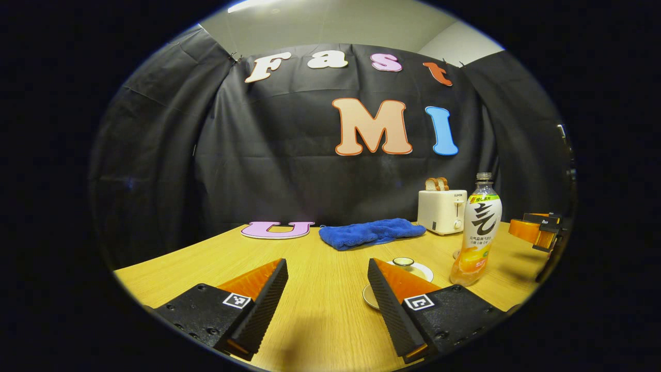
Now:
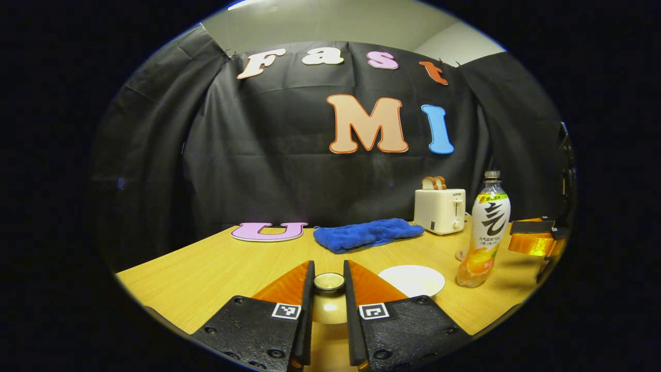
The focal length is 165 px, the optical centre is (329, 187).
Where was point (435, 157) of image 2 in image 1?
[439, 158]
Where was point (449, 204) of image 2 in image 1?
[450, 205]
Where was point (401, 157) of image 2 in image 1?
[406, 158]
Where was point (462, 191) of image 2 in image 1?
[464, 192]
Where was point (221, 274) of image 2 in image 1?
[230, 267]
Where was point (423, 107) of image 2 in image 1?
[427, 109]
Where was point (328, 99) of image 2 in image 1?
[334, 103]
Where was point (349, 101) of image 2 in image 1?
[354, 104]
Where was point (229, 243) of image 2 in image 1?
[238, 240]
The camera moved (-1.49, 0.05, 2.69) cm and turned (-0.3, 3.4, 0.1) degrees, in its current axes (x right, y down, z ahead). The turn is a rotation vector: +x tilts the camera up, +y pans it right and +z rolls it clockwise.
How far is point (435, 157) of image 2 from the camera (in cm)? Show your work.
In image 1: (439, 158)
Lens distortion: too large to triangulate
Estimated depth ≈ 67.3 cm
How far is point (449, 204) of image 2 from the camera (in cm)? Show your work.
In image 1: (450, 205)
Lens distortion: too large to triangulate
Estimated depth ≈ 40.6 cm
